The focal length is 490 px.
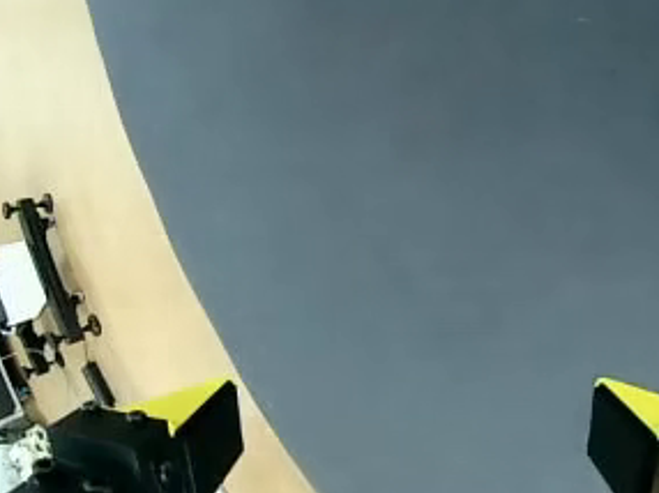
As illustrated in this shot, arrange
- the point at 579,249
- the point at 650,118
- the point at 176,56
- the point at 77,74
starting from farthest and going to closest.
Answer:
1. the point at 77,74
2. the point at 176,56
3. the point at 579,249
4. the point at 650,118

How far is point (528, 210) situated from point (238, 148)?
0.655 ft

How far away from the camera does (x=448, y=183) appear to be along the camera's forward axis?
0.854 feet

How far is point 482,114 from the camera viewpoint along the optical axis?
24.2 cm

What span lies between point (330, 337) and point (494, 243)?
131 mm

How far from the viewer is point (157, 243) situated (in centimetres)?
159.0

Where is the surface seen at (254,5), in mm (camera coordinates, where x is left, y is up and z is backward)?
(57, 163, -303)

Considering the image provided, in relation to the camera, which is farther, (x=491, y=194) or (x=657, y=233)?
(x=491, y=194)

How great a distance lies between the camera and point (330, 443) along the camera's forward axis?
351 millimetres

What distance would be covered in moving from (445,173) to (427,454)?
19.1cm

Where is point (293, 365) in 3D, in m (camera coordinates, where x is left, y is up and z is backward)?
(0.028, -0.087, -0.349)

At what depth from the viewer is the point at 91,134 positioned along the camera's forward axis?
1.706m

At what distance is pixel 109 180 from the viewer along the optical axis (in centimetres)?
168.3

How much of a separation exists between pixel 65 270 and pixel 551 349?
2234 mm

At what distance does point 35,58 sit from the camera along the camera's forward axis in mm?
1903

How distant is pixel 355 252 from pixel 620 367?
6.81 inches

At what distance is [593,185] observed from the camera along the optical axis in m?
0.219

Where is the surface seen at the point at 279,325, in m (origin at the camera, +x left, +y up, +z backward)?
(0.037, -0.057, -0.348)

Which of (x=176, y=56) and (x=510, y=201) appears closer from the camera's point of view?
(x=510, y=201)

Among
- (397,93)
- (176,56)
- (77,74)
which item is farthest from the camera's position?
(77,74)

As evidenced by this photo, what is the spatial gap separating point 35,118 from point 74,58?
0.465 m

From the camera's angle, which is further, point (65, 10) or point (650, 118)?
point (65, 10)

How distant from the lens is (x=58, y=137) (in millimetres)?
1851
